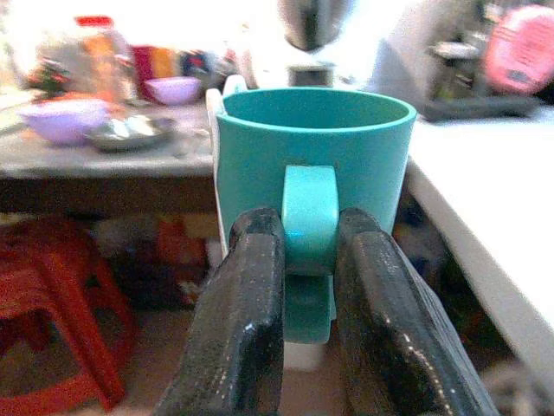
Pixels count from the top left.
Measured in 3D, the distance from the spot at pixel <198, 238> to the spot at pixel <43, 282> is 18 in.
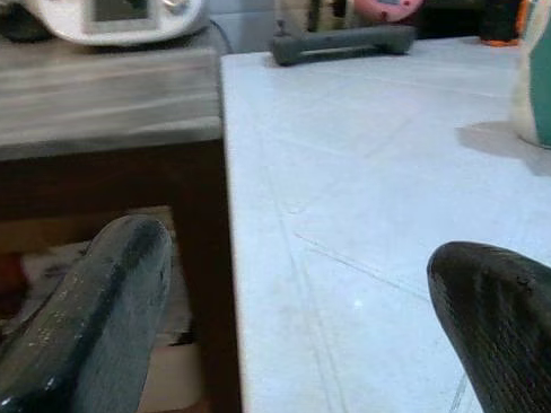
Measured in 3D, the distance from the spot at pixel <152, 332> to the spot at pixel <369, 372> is 4 in.
